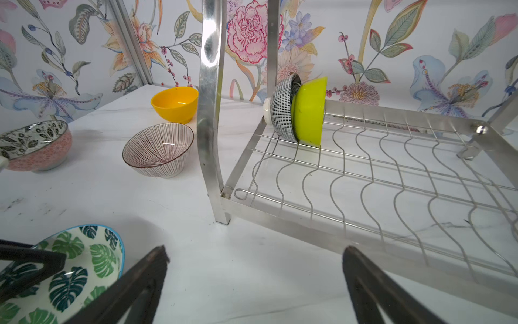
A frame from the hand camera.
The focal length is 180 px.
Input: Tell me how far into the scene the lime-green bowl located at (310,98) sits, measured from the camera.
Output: 27.6 cm or so.
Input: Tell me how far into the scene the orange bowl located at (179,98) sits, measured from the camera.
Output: 48.2 cm or so.
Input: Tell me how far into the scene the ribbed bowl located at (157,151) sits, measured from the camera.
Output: 35.2 cm or so.
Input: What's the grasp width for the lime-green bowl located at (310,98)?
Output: Around 4.7 cm, I'd say.
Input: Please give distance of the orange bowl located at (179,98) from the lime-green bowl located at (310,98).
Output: Roughly 35.5 cm in a straight line.
